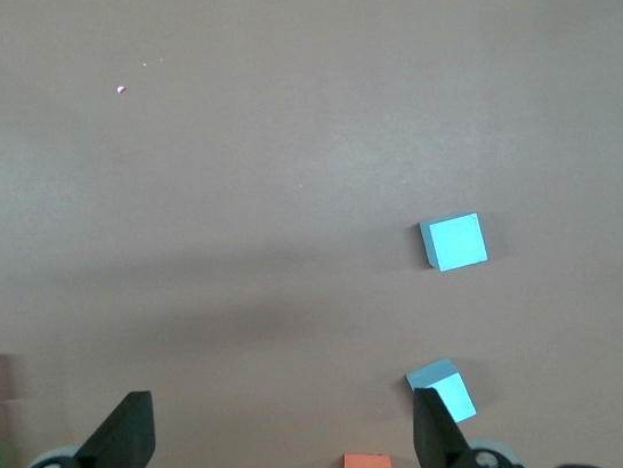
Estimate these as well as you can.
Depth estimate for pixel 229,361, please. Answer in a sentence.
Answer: The camera sees pixel 229,361 at a depth of 60.6 cm.
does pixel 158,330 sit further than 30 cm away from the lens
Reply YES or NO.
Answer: YES
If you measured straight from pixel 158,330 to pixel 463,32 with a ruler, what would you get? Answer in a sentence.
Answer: As the crow flies, pixel 158,330 to pixel 463,32 is 56.8 cm.
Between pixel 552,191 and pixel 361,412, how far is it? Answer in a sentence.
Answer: Measured in 3D, the distance from pixel 361,412 to pixel 552,191 is 39.3 cm.
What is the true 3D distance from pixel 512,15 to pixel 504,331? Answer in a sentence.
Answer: In the real scene, pixel 512,15 and pixel 504,331 are separated by 41.4 cm, point to point.
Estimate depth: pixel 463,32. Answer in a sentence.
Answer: From the look of it, pixel 463,32 is 56.6 cm from the camera.
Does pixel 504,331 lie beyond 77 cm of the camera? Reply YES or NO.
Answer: NO
